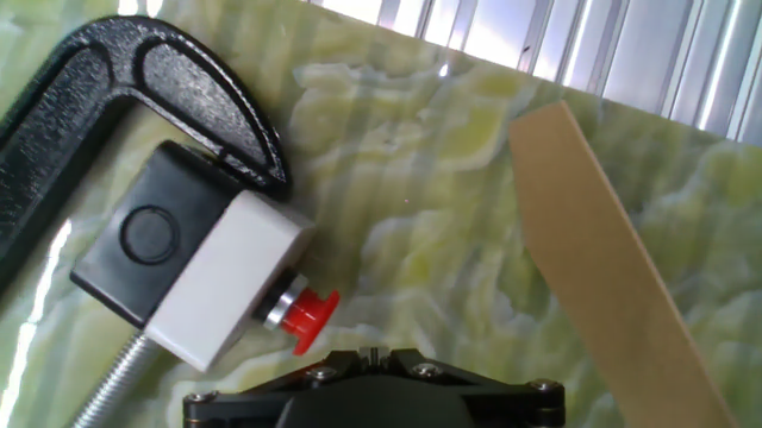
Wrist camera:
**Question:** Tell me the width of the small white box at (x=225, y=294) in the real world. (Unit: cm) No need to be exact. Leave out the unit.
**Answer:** 3

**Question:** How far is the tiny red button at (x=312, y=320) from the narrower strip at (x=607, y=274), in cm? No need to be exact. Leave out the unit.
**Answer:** 13

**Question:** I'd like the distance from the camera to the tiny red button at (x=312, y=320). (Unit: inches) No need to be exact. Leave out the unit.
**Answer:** 10

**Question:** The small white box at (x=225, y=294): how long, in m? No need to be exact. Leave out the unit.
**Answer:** 0.07

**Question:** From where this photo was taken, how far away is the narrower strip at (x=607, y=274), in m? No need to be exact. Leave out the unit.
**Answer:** 0.23

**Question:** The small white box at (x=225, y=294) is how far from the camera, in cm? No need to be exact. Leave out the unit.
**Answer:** 22

